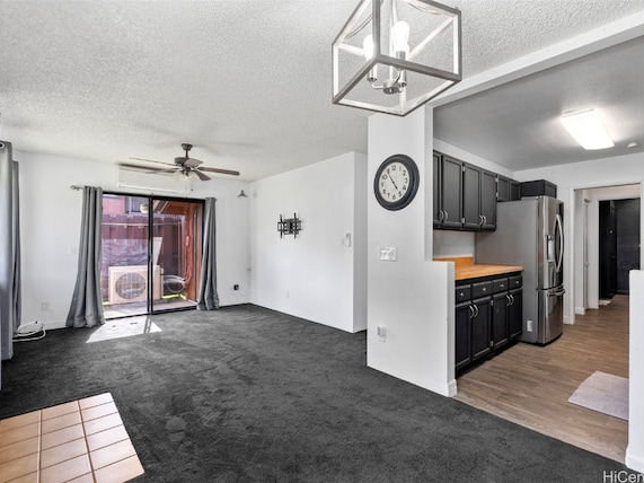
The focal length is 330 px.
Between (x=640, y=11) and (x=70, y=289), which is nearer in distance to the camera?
(x=640, y=11)

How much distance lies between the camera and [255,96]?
2.86 meters

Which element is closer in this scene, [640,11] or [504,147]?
[640,11]

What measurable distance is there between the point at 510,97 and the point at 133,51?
292cm

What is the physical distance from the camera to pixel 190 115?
334cm

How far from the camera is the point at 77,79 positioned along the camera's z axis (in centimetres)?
264

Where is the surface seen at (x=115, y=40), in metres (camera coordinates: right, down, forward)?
(-1.29, -1.27, 2.10)

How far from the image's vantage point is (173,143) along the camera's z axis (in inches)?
170

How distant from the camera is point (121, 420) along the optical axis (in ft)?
7.73

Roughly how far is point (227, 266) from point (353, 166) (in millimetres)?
3480

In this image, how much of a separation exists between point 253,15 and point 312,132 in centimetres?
196

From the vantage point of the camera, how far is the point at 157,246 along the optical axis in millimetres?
5948

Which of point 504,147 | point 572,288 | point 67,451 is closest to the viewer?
point 67,451

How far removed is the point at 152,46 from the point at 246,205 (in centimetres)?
478

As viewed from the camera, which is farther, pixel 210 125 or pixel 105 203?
pixel 105 203

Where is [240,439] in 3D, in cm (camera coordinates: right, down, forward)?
(-51, 126, 209)

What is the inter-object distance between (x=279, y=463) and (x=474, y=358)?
6.99 ft

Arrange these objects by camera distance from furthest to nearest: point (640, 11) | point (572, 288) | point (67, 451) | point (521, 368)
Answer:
point (572, 288) > point (521, 368) > point (67, 451) > point (640, 11)

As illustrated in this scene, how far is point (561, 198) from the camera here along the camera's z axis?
4.92m

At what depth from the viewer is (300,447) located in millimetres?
1995

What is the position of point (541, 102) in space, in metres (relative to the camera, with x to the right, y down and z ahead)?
(1.94, -1.23, 2.79)

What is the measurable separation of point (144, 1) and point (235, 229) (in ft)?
16.9

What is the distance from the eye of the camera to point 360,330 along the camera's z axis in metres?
4.57
